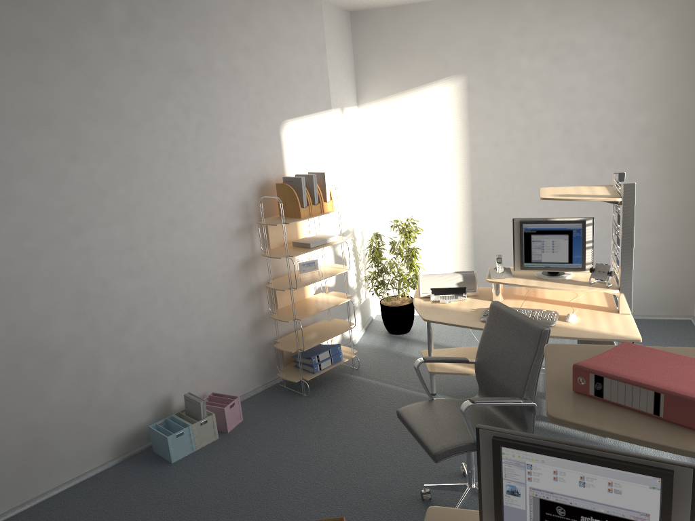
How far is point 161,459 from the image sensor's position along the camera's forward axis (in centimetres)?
401

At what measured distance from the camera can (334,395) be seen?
4663 millimetres

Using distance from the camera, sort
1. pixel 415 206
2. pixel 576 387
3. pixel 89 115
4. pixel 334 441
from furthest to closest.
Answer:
pixel 415 206 > pixel 334 441 > pixel 89 115 > pixel 576 387

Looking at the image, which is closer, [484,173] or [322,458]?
[322,458]

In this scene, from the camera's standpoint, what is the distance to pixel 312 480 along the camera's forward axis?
3.64 metres

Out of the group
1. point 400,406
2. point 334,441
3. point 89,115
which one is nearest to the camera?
point 89,115

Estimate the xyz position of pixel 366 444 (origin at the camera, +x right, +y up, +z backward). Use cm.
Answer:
(13, -121, -397)

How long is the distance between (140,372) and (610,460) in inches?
132

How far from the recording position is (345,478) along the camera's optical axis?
363cm

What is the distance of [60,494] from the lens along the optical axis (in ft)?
12.2

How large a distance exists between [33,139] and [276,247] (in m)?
1.89

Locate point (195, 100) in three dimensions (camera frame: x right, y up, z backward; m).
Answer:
(-1.05, 1.10, -4.16)

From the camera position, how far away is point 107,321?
3887 millimetres

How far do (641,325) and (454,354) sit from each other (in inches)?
80.9

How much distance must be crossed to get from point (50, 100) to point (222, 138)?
119 cm

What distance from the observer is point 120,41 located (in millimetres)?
3739

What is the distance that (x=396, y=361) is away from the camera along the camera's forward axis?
5160mm

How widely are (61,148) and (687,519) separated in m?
3.53

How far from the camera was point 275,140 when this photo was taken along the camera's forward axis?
471 centimetres

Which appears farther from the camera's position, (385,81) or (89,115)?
(385,81)

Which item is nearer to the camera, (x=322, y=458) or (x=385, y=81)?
(x=322, y=458)

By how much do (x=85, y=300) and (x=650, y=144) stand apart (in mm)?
4659

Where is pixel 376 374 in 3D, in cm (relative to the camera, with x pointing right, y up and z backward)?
(24, -94, -497)
